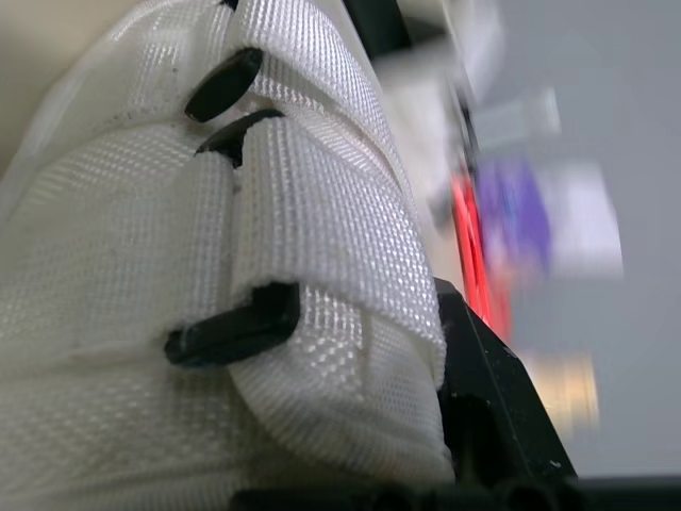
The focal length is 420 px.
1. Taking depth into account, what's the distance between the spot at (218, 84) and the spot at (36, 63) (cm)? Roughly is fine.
The distance is about 5cm.
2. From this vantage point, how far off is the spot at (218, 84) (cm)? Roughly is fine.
7cm, roughly.
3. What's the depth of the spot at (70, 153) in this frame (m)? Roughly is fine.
Approximately 0.08m.
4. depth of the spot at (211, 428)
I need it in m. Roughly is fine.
0.06m, roughly.
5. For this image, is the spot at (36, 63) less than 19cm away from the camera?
yes
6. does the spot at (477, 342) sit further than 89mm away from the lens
no
